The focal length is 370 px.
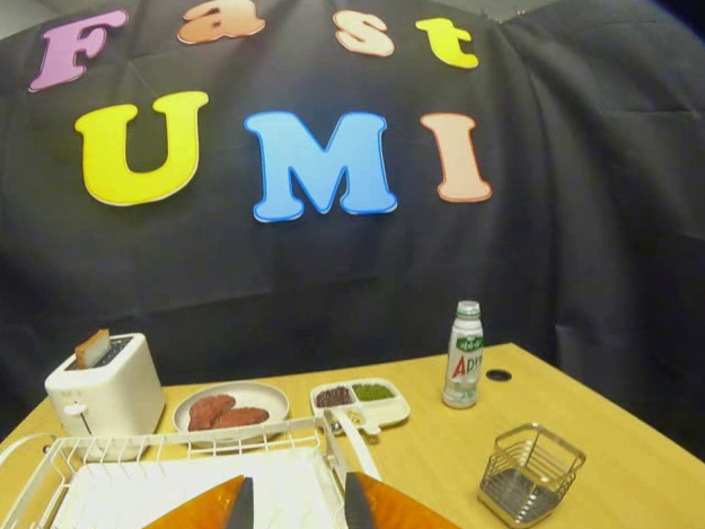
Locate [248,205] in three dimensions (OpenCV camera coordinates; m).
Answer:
(-0.226, -0.157, 0.800)

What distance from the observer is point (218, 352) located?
774 millimetres

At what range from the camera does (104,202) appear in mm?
684

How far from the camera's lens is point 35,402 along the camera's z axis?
0.596 m

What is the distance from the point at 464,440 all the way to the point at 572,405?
245 millimetres

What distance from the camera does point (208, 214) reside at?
30.25 inches

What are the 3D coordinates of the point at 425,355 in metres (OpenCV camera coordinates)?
(0.202, 0.274, 0.955)

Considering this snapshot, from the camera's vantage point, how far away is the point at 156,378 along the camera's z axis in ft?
1.825

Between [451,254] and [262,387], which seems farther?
[451,254]

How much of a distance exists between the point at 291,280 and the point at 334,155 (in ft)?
1.195

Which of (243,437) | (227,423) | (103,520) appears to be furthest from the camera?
(227,423)

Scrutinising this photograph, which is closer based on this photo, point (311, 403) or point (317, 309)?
point (311, 403)

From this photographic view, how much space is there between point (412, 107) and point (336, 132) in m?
0.254

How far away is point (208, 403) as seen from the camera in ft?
1.799

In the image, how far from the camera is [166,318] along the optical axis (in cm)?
73.3

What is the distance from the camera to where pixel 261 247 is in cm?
80.9

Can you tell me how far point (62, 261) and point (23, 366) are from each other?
320mm
